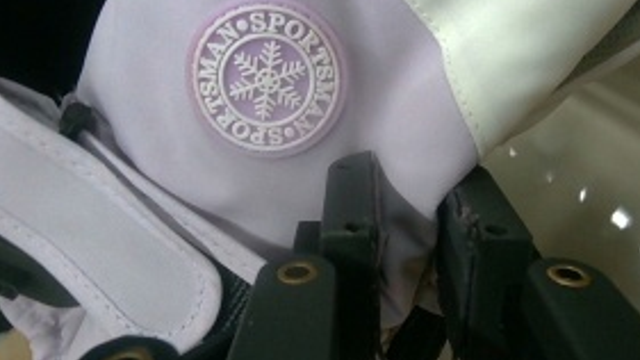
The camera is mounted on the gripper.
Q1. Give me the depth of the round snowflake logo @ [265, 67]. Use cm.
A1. 9 cm

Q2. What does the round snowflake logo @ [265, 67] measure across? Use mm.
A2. 29 mm

